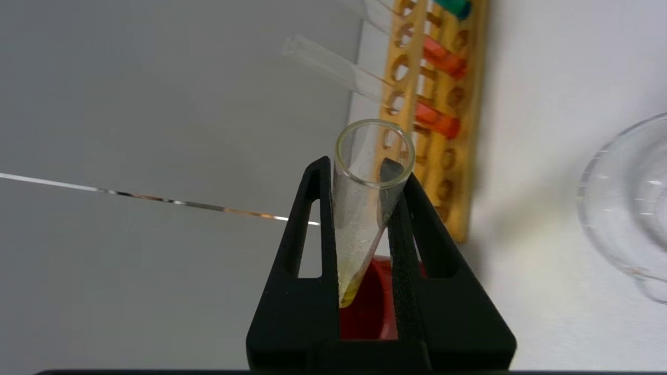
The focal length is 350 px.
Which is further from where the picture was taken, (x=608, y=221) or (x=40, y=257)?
(x=40, y=257)

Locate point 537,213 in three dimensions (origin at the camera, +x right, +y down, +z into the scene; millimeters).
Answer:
(149, 19, 261)

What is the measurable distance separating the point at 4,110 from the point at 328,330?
392mm

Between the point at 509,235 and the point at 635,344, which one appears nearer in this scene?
the point at 635,344

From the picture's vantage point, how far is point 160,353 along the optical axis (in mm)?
380

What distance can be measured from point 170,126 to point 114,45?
95 millimetres

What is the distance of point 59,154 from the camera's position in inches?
12.99

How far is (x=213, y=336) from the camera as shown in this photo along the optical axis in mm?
411

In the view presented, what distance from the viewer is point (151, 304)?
1.228 ft

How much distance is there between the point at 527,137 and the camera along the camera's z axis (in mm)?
278

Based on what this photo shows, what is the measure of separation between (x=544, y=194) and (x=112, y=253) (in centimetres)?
39.6

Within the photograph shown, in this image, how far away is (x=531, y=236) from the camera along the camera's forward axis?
26.2 cm

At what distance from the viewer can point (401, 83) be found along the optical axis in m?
0.28

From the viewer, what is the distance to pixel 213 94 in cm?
40.8

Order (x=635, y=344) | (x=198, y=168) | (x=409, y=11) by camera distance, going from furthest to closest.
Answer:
(x=198, y=168)
(x=409, y=11)
(x=635, y=344)

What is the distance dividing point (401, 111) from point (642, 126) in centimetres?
14.8

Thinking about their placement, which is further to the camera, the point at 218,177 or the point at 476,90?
the point at 218,177

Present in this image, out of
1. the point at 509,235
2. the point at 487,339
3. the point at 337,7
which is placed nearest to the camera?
the point at 487,339

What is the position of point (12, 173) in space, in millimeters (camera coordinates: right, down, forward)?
(-292, -12, 311)

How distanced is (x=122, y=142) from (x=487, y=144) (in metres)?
0.36

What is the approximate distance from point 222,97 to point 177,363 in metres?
0.31

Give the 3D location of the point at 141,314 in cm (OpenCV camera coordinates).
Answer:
(-20.3, 13.4, 36.9)

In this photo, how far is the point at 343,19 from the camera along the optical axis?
50.6 centimetres
